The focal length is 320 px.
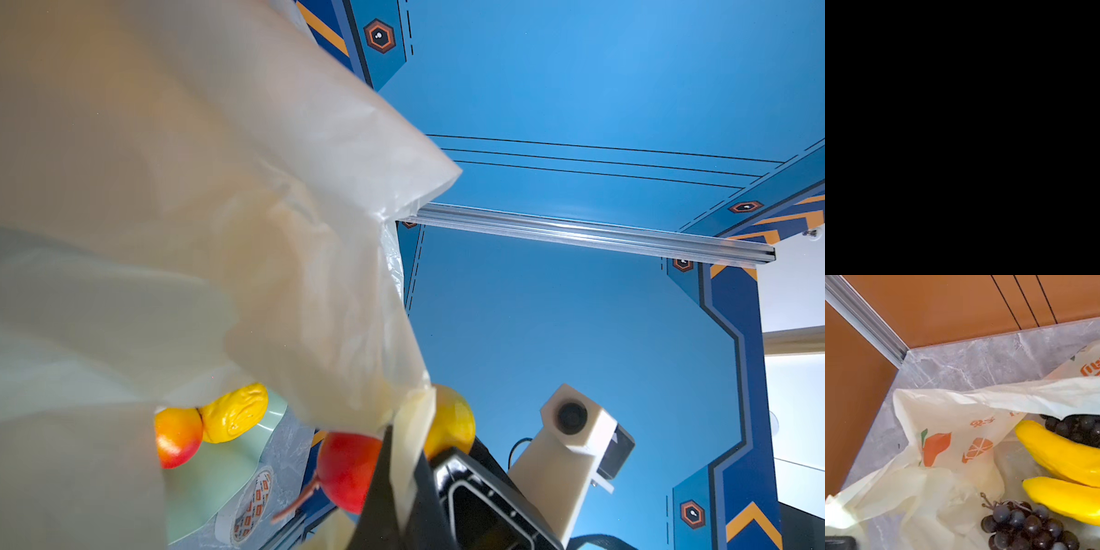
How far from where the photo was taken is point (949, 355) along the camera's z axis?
666mm

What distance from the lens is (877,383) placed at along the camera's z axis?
2.601ft

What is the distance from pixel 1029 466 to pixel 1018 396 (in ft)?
0.78

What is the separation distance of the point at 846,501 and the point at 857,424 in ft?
2.05

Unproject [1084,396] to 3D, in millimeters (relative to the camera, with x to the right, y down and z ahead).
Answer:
(68, -8, 174)

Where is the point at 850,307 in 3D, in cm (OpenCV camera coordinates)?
(-23.7, -20.5, 72.2)

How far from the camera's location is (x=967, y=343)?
65.1cm

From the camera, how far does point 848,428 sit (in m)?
0.73

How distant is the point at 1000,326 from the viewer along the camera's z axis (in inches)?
24.66

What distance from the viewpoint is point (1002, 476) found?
411 millimetres

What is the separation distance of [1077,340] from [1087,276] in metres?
0.08

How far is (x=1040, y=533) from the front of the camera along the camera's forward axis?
0.31 meters

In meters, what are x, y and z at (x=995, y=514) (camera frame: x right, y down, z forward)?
(0.035, 0.101, 0.323)

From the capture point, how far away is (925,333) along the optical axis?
2.426 ft

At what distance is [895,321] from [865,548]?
2.186 ft

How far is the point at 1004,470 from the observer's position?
0.42 m
